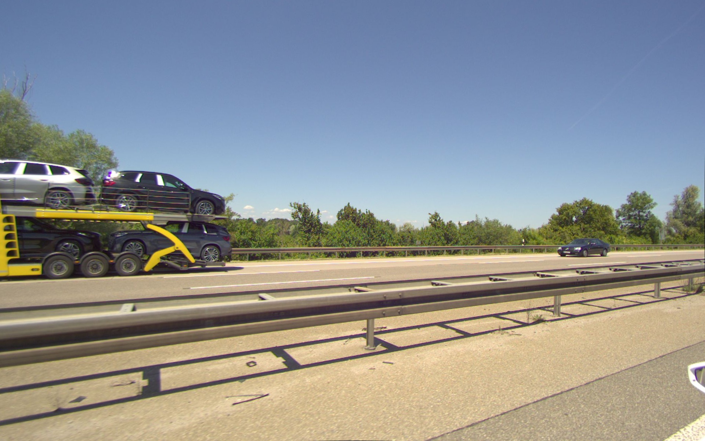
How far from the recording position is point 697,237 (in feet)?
212

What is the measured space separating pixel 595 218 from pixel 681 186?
1433 inches

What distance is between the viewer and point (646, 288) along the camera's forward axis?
369 inches

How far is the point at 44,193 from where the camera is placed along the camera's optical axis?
12135 mm

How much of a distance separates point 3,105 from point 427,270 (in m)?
25.4

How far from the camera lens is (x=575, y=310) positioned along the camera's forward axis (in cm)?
661

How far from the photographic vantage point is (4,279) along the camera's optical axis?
436 inches

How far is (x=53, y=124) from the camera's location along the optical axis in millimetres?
22261

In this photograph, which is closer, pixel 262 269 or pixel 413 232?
pixel 262 269

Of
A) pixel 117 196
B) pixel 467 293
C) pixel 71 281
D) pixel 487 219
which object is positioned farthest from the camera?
pixel 487 219

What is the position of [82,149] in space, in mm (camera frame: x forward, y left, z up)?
(21688, 16365, 4228)

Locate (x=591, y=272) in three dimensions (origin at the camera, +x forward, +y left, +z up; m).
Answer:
(6.47, -4.23, -0.85)

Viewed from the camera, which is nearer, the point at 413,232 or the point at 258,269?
the point at 258,269

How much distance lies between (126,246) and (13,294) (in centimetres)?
519

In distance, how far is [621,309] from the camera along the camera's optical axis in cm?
672

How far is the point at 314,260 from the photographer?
778 inches

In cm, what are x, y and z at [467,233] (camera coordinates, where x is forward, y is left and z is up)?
(3330, -1031, -93)

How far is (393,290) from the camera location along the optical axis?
4255 millimetres

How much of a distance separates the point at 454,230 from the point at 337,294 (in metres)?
30.0

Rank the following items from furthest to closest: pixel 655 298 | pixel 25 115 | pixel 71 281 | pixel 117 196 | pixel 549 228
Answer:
1. pixel 549 228
2. pixel 25 115
3. pixel 117 196
4. pixel 71 281
5. pixel 655 298

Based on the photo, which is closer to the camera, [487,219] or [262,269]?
[262,269]

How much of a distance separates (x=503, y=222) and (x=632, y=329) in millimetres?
35813

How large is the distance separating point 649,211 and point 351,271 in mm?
71249
